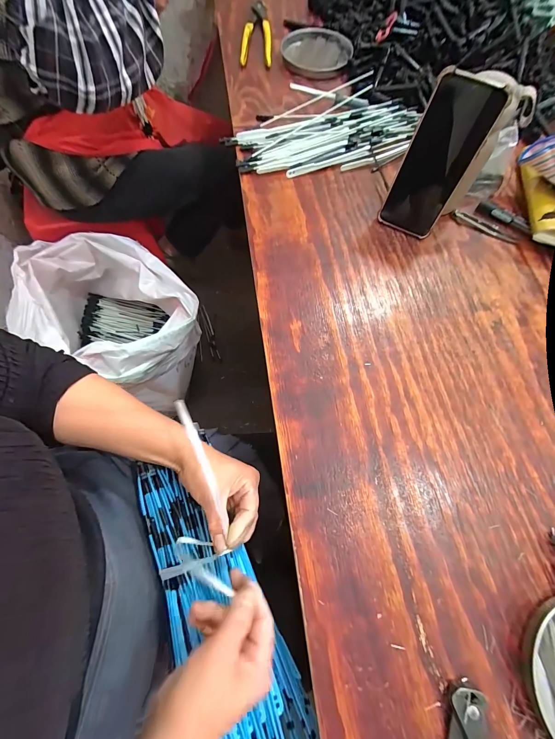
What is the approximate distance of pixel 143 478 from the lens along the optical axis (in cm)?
37.1

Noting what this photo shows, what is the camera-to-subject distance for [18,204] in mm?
1058

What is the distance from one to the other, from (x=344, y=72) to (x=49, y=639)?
838 millimetres

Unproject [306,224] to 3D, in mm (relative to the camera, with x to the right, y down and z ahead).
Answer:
(42, -210, 447)

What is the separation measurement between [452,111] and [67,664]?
593 millimetres

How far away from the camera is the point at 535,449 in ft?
1.137

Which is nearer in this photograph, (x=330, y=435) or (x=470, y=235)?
(x=330, y=435)

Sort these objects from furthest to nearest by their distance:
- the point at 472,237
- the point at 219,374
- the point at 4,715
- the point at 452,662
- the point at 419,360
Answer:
the point at 219,374 > the point at 472,237 > the point at 419,360 > the point at 452,662 > the point at 4,715

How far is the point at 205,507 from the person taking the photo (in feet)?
1.022

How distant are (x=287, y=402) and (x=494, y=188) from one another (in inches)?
18.26

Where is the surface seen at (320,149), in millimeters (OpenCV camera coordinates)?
(67, -340, 479)

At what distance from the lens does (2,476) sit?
19.5 centimetres

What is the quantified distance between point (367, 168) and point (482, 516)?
50.8cm

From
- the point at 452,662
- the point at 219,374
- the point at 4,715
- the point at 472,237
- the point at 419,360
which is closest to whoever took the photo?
the point at 4,715

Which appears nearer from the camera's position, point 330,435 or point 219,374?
point 330,435

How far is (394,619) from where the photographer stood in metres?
0.284

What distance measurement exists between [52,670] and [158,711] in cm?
9.3

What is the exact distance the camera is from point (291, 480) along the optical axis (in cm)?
32.5

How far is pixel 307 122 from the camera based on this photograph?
496 millimetres

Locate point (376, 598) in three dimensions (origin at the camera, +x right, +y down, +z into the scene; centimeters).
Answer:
(9.3, 21.4, 28.9)

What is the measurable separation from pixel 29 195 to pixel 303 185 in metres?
0.665

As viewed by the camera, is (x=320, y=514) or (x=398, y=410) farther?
(x=398, y=410)

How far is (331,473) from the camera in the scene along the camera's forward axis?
327 millimetres
